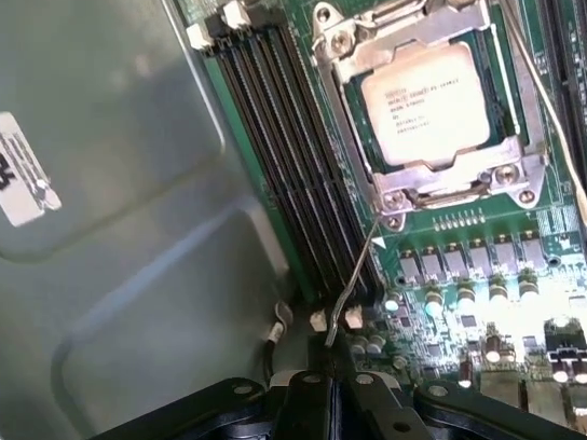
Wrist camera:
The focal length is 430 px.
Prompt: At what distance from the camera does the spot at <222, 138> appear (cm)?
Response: about 20.6 centimeters

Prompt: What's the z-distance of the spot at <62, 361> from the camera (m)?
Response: about 0.121 meters

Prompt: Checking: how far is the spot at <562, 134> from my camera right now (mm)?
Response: about 153 millimeters

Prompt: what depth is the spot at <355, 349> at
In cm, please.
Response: about 23.6 centimeters

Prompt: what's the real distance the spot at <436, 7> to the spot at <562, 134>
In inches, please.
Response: about 2.5 inches

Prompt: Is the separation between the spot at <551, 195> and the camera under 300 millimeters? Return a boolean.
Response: true

